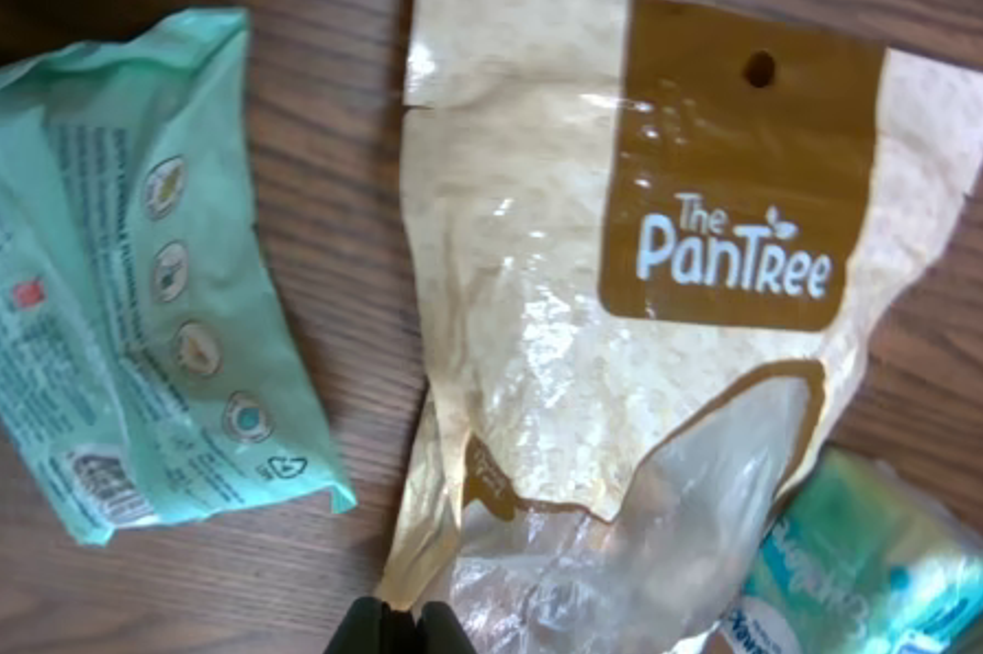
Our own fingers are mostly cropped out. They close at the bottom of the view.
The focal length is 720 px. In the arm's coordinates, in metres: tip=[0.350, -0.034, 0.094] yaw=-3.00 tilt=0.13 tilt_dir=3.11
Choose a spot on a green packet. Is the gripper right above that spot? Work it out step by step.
Green packet: at (64, 165)
Going straight down, the gripper lands at: (347, 329)
Offset right in the image ≈ -0.053 m
Offset up in the image ≈ 0.049 m
Image right, in the arm's axes = (cos(yaw), sin(yaw)) = (cos(-3.00), sin(-3.00)) = (-0.990, -0.141)
Image up, in the arm's axes = (-sin(yaw), cos(yaw)) = (0.141, -0.990)
Move = offset right × image right + offset up × image up = -0.053 × (-0.990, -0.141) + 0.049 × (0.141, -0.990) = (0.059, -0.041) m
Target = tip + move = (0.350, -0.034) + (0.059, -0.041) = (0.409, -0.075) m
Length of the move = √(0.059² + (-0.041)²) = 0.072 m
Lined up (within 0.02 m)? 0.072 ≥ 0.02, so no
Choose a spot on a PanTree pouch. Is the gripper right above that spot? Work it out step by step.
PanTree pouch: at (690, 172)
Going straight down, the gripper lands at: (347, 329)
Offset right in the image ≈ 0.072 m
Offset up in the image ≈ 0.045 m
Image right, in the arm's axes = (cos(yaw), sin(yaw)) = (cos(-3.00), sin(-3.00)) = (-0.990, -0.141)
Image up, in the arm's axes = (-sin(yaw), cos(yaw)) = (0.141, -0.990)
Move = offset right × image right + offset up × image up = 0.072 × (-0.990, -0.141) + 0.045 × (0.141, -0.990) = (-0.065, -0.055) m
Target = tip + move = (0.350, -0.034) + (-0.065, -0.055) = (0.285, -0.089) m
Length of the move = √((-0.065)² + (-0.055)²) = 0.085 m
Lined up (within 0.02 m)? 0.085 ≥ 0.02, so no
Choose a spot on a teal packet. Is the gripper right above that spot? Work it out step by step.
Teal packet: at (874, 580)
Going straight down, the gripper lands at: (347, 329)
Offset right in the image ≈ 0.131 m
Offset up in the image ≈ -0.053 m
Image right, in the arm's axes = (cos(yaw), sin(yaw)) = (cos(-3.00), sin(-3.00)) = (-0.990, -0.141)
Image up, in the arm's axes = (-sin(yaw), cos(yaw)) = (0.141, -0.990)
Move = offset right × image right + offset up × image up = 0.131 × (-0.990, -0.141) + (-0.053) × (0.141, -0.990) = (-0.137, 0.034) m
Target = tip + move = (0.350, -0.034) + (-0.137, 0.034) = (0.213, 0.000) m
Length of the move = √((-0.137)² + 0.034²) = 0.141 m
Lined up (within 0.02 m)? 0.141 ≥ 0.02, so no
